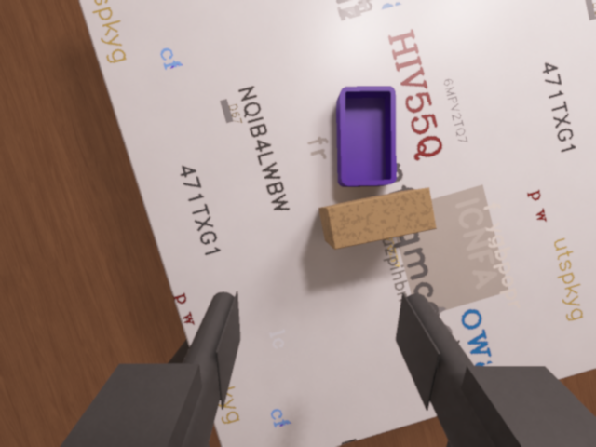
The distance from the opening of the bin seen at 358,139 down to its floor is 0.016m.
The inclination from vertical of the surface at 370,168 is 90°.
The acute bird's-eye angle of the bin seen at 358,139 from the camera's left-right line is 89°.
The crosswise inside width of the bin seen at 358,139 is 0.037m.
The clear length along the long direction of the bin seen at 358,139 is 0.072m.
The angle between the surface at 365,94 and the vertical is 5°.
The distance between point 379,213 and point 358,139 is 0.083m.
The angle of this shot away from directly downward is 4°.
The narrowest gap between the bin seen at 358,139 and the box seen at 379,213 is 0.007m.
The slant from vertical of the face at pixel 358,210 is 90°.
